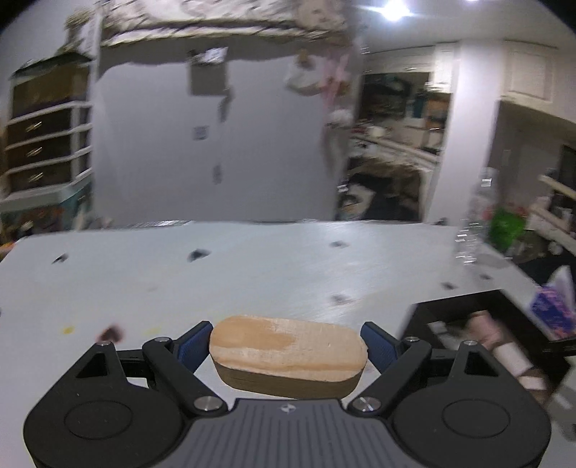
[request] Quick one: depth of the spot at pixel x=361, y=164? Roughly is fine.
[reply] 1.12 m
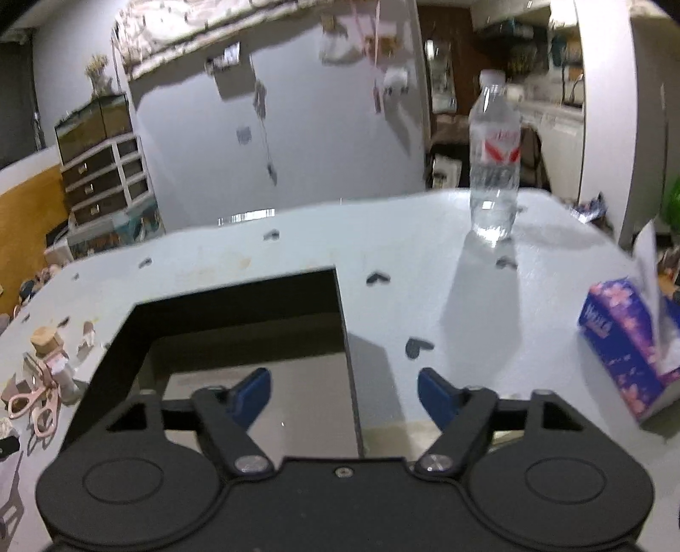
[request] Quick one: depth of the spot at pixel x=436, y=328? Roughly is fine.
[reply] 0.28 m
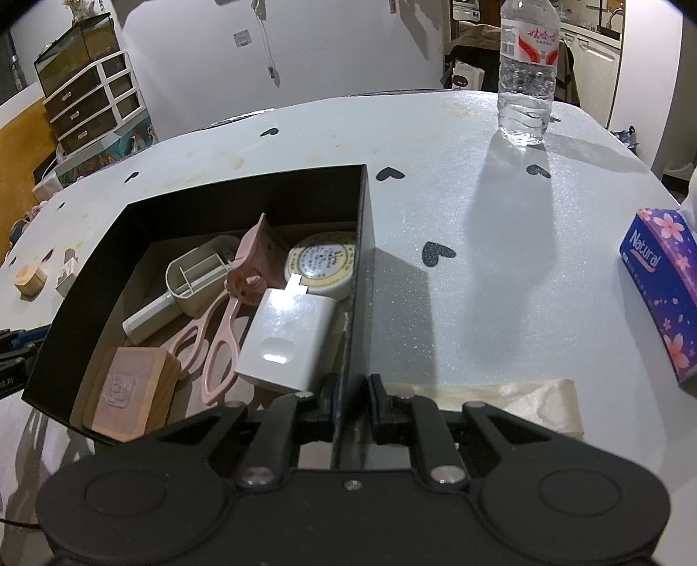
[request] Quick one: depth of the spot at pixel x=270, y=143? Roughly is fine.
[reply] 0.38 m
